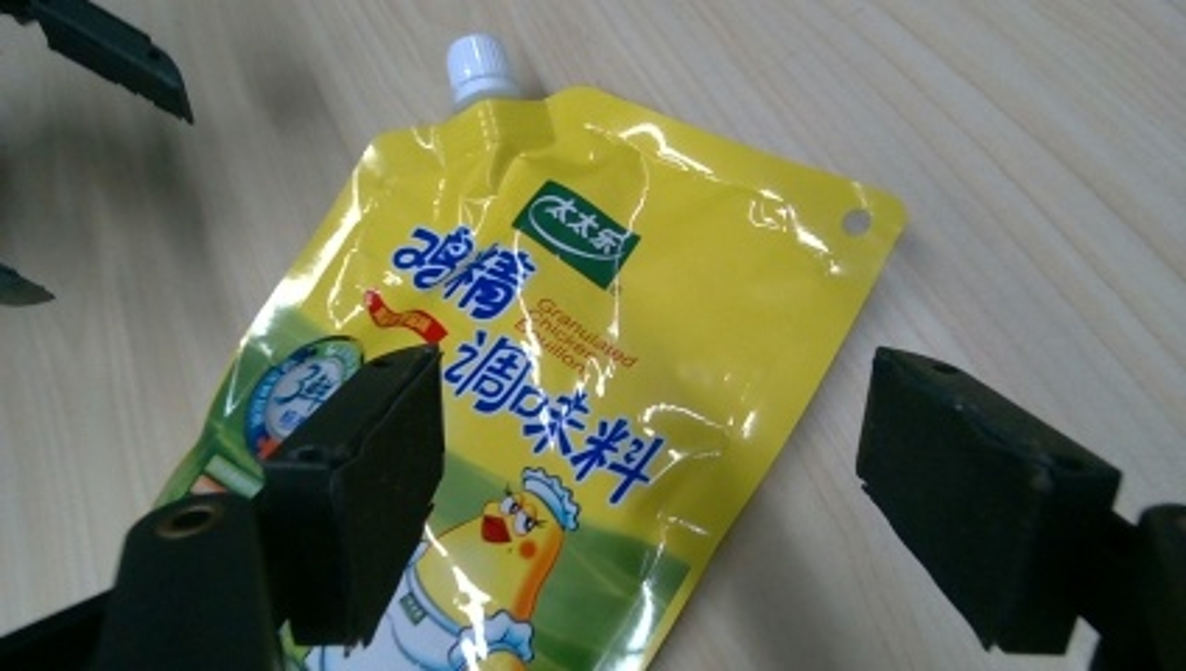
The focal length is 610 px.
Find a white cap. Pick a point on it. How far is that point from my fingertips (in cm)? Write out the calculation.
Where the fingertips would meet: pixel (640, 370), depth ≈ 11.2 cm
White cap: pixel (482, 68), depth ≈ 18.3 cm
Forward = object depth - fingertip depth = 18.3 - 11.2 = 7.1 cm
Right of the fingertips ≈ -4.2 cm
Down from the fingertips ≈ -8.7 cm
Distance = √(forward² + right² + down²) = √(7.1² + (-4.2)² + (-8.7)²) = 12.0 cm
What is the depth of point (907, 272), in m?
0.17
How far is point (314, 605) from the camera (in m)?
0.07
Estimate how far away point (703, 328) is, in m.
0.16
